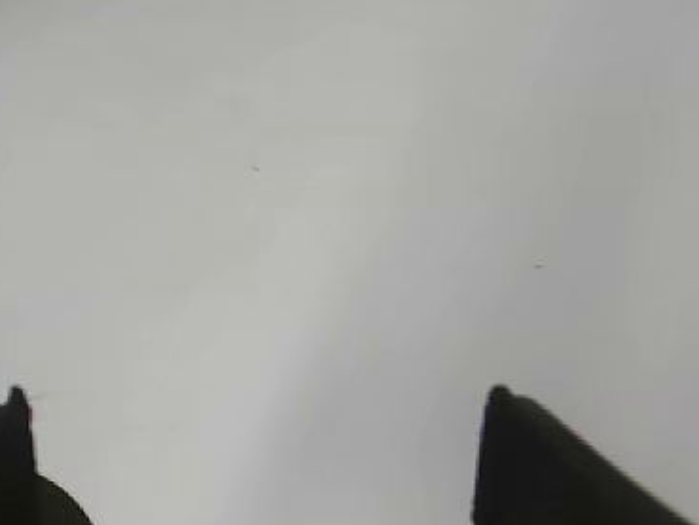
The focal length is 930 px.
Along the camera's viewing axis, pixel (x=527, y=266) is 0.360 m out.
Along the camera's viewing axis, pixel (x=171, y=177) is 0.369 m out.
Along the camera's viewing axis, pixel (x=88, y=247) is 0.357 m out.
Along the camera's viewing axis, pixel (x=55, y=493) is 0.325 m out.
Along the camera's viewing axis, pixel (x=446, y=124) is 0.380 m out.
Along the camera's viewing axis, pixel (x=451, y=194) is 0.369 m out.
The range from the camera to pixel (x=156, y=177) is 0.368 m.
